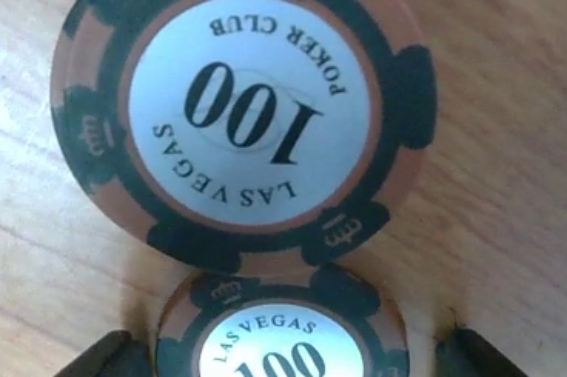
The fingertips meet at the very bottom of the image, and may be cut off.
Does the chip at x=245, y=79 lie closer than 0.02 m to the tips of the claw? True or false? false
